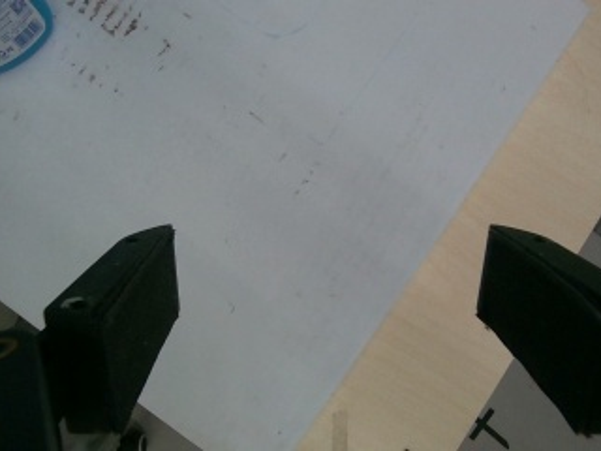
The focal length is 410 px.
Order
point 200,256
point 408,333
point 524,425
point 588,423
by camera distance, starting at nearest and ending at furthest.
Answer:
point 588,423 → point 200,256 → point 408,333 → point 524,425

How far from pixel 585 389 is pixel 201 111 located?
32.2 centimetres

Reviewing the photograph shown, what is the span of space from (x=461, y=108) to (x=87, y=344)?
35.9cm

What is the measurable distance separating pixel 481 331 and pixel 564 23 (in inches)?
11.30

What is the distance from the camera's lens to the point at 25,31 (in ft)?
1.015

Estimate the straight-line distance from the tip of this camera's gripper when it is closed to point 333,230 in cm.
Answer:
22.4

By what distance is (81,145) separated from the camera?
32.8cm

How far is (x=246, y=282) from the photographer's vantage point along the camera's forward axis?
327mm

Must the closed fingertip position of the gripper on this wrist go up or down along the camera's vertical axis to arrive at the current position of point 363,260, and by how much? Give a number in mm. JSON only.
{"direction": "down", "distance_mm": 22}

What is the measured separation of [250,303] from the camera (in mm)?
326

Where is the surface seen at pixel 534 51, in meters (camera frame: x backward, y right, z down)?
(-0.366, 0.208, -0.155)

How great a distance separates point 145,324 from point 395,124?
1.012 ft

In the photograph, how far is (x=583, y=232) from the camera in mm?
372

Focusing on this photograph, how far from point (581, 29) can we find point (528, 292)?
0.422 m

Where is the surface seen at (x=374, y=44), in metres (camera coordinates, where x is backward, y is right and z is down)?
(-0.354, 0.064, -0.157)

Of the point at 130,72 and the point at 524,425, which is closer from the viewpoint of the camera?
the point at 130,72

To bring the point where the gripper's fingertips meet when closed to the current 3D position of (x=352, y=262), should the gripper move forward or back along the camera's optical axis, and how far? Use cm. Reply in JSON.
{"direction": "forward", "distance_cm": 22.2}

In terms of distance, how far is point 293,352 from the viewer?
0.325 meters

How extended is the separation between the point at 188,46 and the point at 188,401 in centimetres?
29.0

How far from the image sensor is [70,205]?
32.3 centimetres

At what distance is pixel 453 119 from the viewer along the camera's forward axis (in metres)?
0.353

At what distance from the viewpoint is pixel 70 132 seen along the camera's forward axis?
32.8cm

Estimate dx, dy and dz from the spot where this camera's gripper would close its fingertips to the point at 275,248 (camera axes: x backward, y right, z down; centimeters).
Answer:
(-21.9, -2.7, 1.3)

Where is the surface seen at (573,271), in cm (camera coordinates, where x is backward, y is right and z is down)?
(-7.7, 5.1, 0.9)

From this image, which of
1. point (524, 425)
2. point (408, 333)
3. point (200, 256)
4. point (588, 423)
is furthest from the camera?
point (524, 425)

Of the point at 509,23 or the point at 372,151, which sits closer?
the point at 372,151

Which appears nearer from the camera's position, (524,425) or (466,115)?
(466,115)
